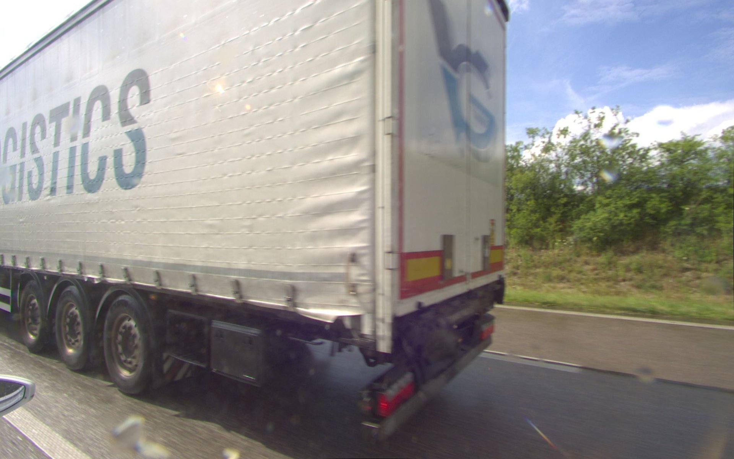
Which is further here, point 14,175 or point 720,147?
point 720,147

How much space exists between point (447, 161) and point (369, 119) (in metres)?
0.48

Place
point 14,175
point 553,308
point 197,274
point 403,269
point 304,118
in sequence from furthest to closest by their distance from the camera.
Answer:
point 553,308 → point 14,175 → point 197,274 → point 304,118 → point 403,269

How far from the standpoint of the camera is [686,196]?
13873 millimetres

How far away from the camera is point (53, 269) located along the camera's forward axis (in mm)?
4463

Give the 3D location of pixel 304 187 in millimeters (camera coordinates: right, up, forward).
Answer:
(-387, 293, 2326)

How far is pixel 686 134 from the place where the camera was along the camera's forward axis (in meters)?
15.0

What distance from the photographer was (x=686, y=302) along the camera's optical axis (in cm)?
923

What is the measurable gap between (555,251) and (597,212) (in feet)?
7.78

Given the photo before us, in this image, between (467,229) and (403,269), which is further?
(467,229)

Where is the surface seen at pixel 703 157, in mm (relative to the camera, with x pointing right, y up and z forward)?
(12916, 2917, 14446)

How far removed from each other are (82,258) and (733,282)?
50.6 feet

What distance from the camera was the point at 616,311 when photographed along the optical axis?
24.8 feet

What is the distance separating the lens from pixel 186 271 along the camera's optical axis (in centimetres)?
293

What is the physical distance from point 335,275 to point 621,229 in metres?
14.6

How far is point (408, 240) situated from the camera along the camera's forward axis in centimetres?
194

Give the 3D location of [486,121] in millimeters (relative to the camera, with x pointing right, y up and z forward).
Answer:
(874, 814, 2760)

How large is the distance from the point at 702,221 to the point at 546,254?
4989 mm

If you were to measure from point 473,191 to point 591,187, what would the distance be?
15.5 m

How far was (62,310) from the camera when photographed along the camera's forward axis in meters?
4.53

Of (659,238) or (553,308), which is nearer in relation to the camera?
(553,308)

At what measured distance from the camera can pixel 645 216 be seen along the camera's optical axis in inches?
562

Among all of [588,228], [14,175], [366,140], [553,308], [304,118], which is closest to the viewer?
[366,140]
